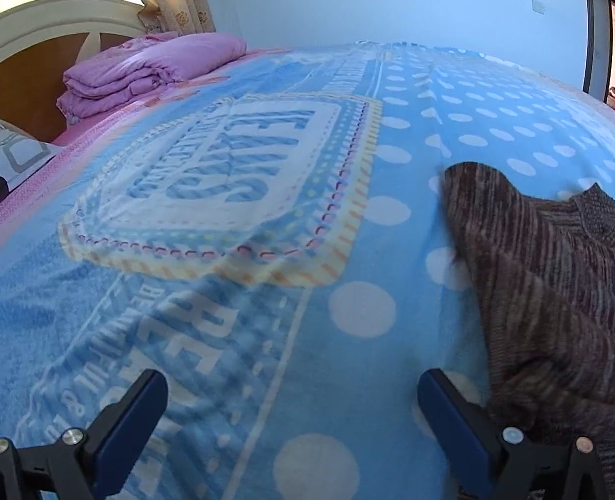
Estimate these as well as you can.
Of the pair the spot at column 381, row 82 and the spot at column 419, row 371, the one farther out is the spot at column 381, row 82.
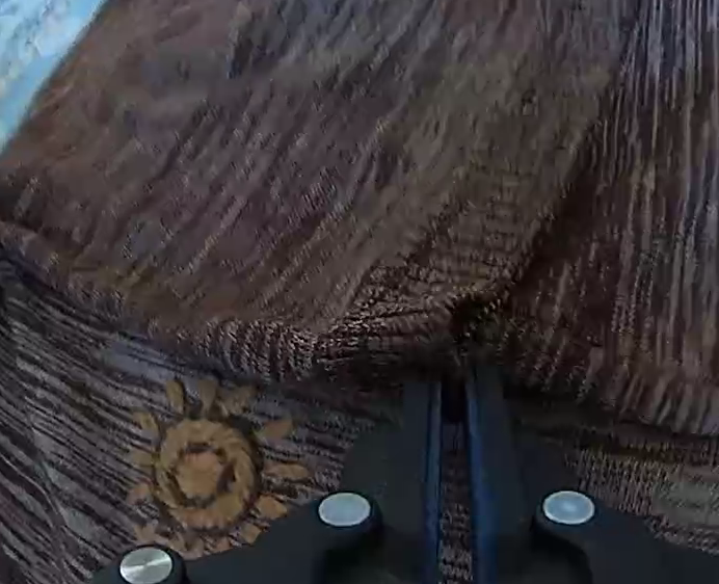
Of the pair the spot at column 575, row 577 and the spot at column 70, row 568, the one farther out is the spot at column 70, row 568.
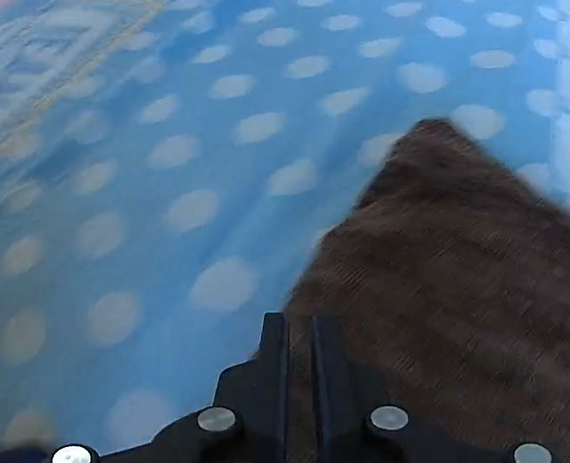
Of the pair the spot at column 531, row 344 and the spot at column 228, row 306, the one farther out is the spot at column 228, row 306.
